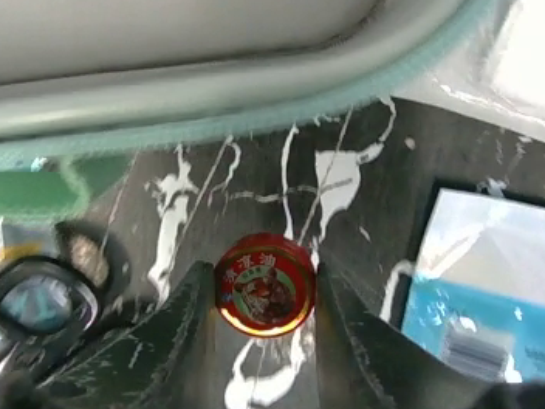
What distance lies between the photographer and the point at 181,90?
0.296 ft

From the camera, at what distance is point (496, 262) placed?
17.1cm

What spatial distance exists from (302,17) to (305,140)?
3.4cm

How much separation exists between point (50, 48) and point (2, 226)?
5.3 centimetres

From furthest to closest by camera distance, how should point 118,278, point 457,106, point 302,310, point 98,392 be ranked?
1. point 118,278
2. point 457,106
3. point 302,310
4. point 98,392

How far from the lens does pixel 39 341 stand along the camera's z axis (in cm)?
18.2

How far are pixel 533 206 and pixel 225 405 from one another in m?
0.11

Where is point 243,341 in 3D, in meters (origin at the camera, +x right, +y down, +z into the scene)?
(-0.009, 0.043, 0.191)

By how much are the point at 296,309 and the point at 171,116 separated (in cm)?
7.0

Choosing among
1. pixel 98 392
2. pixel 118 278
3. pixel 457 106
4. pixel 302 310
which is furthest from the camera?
pixel 118 278

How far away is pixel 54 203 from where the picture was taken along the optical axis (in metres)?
0.11

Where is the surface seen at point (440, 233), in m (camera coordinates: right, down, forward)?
(0.048, 0.008, 0.171)

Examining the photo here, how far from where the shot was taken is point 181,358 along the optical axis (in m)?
0.09

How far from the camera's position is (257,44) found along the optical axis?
15.7 centimetres

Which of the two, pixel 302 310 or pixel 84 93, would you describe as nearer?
pixel 84 93

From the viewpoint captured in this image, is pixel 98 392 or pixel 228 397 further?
pixel 228 397

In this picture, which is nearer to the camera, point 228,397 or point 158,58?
point 158,58

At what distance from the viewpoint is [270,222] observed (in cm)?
18.0

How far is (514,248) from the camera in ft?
0.56

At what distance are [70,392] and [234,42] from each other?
0.11 meters

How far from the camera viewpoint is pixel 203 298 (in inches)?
4.74

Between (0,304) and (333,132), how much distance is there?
4.29 inches

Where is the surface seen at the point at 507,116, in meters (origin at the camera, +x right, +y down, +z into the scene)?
(0.064, -0.024, 0.163)
